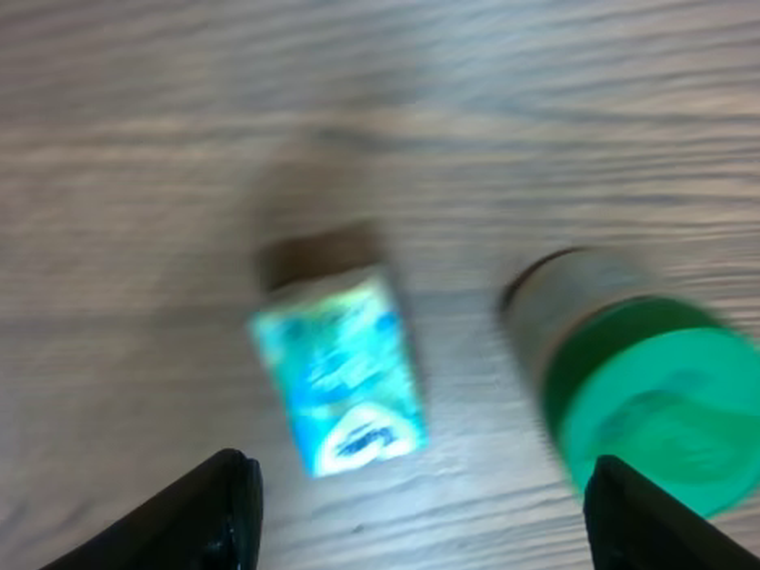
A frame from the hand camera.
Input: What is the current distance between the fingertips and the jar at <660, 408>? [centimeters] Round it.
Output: 8 centimetres
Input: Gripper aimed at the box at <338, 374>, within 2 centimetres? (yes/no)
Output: No
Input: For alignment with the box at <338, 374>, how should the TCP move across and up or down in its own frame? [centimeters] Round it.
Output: Left: 3 centimetres, down: 4 centimetres
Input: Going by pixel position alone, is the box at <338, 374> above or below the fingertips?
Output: Above
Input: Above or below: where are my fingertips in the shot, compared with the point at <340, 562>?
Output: Above
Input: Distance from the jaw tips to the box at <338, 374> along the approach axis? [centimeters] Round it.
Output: 9 centimetres
